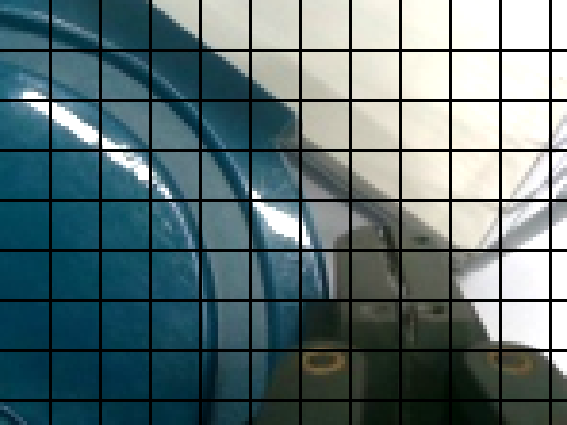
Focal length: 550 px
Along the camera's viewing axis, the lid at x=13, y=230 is 9.5 cm out.
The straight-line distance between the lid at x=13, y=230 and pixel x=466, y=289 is 12.3 cm.
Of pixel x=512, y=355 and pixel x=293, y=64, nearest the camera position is pixel x=512, y=355.
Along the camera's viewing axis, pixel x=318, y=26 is 17.3 cm out.
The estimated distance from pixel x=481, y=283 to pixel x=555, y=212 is 6.1 cm.
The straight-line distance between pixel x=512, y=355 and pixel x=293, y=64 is 12.1 cm.
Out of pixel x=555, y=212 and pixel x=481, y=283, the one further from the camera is pixel x=481, y=283.
